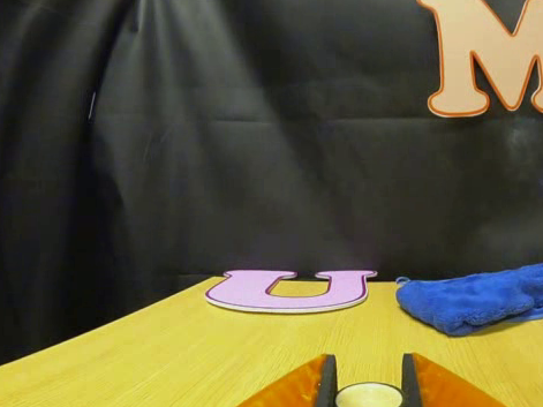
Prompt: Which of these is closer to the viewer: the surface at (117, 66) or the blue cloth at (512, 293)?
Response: That's the blue cloth at (512, 293).

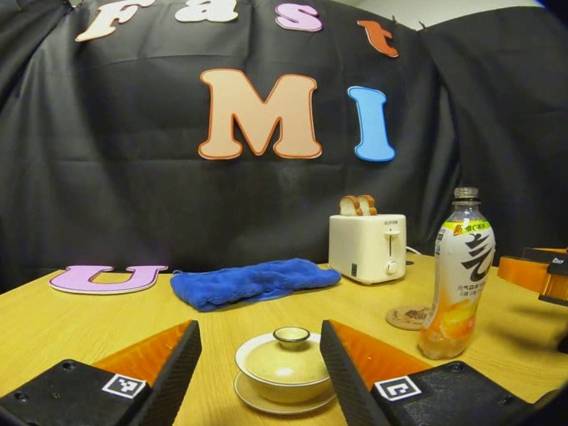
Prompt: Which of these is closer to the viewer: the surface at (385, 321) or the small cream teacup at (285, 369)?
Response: That's the small cream teacup at (285, 369).

